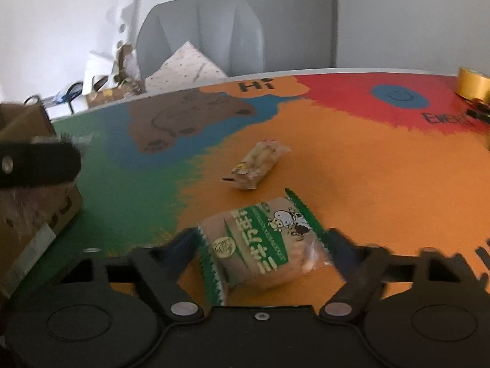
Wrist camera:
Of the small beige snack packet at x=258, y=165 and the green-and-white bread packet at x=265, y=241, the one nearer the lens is the green-and-white bread packet.
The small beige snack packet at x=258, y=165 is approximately 23 mm in width.
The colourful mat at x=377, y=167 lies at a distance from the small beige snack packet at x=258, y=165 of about 108 mm.
